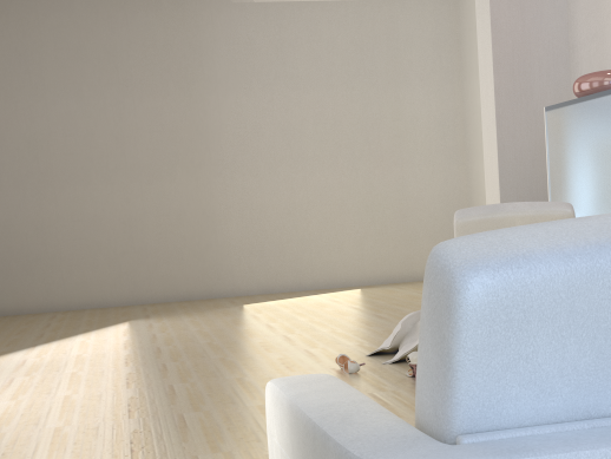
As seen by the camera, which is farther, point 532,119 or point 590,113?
point 532,119

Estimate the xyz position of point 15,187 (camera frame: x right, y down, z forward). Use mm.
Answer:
(-3025, -433, 11233)

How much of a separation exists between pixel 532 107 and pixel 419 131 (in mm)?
3026

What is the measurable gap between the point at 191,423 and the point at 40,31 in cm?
765

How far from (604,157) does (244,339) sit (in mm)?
2824

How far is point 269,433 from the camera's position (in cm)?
205

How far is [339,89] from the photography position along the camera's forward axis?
11.8 metres

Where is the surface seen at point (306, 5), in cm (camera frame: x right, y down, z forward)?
(2, -245, 1176)

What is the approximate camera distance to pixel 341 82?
11833mm

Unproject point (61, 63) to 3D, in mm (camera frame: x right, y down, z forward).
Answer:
(-2541, -1728, 11309)

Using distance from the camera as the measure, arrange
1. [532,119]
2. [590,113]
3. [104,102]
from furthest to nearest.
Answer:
[104,102] > [532,119] > [590,113]

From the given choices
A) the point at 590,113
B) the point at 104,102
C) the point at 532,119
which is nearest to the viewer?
the point at 590,113

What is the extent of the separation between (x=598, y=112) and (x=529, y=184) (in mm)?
1962

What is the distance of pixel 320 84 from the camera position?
11796mm

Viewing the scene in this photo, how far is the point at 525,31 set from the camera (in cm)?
903

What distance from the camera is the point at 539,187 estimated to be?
9.06 m

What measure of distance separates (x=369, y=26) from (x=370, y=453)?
35.7 feet

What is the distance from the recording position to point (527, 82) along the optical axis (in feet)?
29.6

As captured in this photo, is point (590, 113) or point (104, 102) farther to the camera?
point (104, 102)

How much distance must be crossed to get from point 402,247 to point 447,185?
882 millimetres

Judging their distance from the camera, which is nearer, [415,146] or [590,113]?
[590,113]

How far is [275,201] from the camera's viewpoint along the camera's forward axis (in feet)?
38.4

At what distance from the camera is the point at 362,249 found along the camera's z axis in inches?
468
